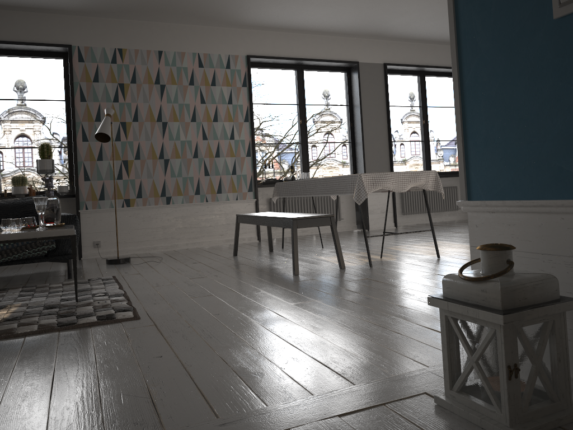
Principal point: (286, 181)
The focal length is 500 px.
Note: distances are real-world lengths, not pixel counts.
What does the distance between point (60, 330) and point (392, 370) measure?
5.91 ft

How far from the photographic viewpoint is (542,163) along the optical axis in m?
1.52

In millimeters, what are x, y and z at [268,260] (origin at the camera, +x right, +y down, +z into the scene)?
(-182, 789, 4954)

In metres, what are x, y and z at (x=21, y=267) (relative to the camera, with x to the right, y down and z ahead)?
(-2.96, 0.97, 5.52)

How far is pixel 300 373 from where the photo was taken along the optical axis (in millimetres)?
1818

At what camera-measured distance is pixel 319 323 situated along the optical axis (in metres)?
2.47

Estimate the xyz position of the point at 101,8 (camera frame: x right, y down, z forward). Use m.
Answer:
(-2.22, -2.07, 5.93)

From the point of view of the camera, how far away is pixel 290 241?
6.66 m

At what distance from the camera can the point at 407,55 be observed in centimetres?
810

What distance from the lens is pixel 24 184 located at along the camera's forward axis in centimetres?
590

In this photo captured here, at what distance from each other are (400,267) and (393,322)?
1682mm

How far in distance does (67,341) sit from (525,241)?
6.89ft

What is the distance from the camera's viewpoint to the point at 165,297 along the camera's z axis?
3.37m

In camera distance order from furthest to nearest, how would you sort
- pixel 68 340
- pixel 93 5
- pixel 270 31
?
1. pixel 270 31
2. pixel 93 5
3. pixel 68 340

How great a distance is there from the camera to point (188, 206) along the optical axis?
21.5 ft

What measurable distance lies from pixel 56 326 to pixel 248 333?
3.61 feet

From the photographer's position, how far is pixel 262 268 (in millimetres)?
4411

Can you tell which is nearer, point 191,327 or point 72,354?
point 72,354

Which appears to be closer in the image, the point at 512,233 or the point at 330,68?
the point at 512,233

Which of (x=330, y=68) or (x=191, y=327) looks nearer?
(x=191, y=327)

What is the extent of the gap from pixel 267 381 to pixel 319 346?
1.37ft

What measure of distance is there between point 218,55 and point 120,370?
17.9 feet

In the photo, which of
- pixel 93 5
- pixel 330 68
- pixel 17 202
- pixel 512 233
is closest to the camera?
pixel 512 233
